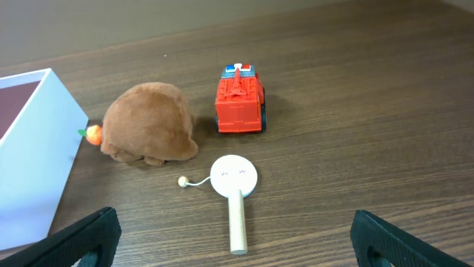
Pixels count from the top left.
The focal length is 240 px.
[INFO] required jaw opening for the brown plush: 99 millimeters
[INFO] the brown plush camera range: 254 millimeters
